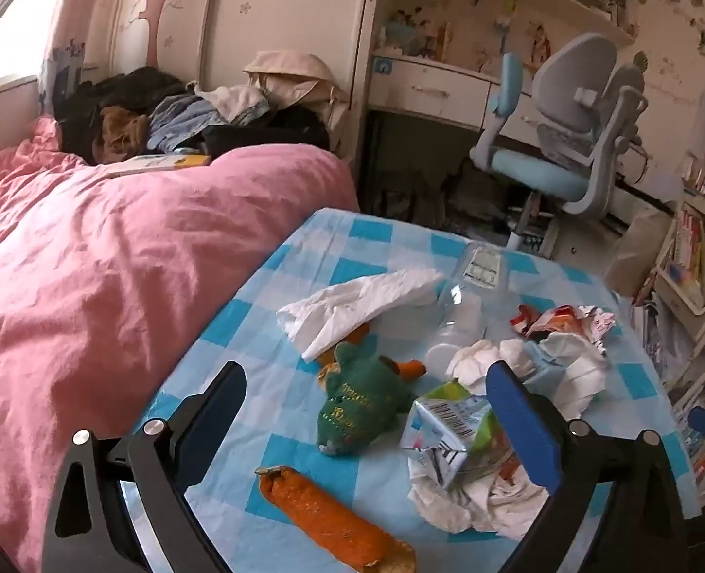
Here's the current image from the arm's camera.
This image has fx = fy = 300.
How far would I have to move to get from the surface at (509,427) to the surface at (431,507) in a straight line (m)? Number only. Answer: 0.095
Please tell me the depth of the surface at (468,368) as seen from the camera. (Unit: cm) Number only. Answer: 15.9
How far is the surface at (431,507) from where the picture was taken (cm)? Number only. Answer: 13.4
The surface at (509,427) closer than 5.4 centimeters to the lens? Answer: no
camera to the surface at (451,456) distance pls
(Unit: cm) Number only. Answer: 12.5
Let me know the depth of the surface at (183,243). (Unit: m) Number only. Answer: 0.259
